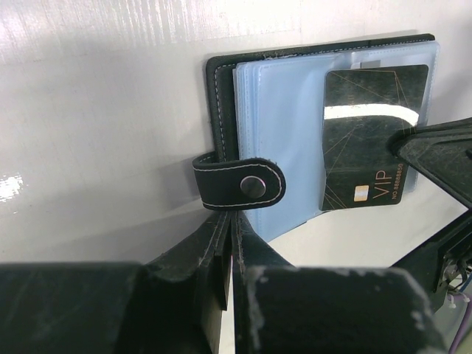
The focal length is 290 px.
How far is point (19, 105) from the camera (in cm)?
9.2
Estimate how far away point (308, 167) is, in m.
0.157
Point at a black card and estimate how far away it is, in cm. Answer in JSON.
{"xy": [371, 103], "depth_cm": 15.5}
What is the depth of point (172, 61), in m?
0.112
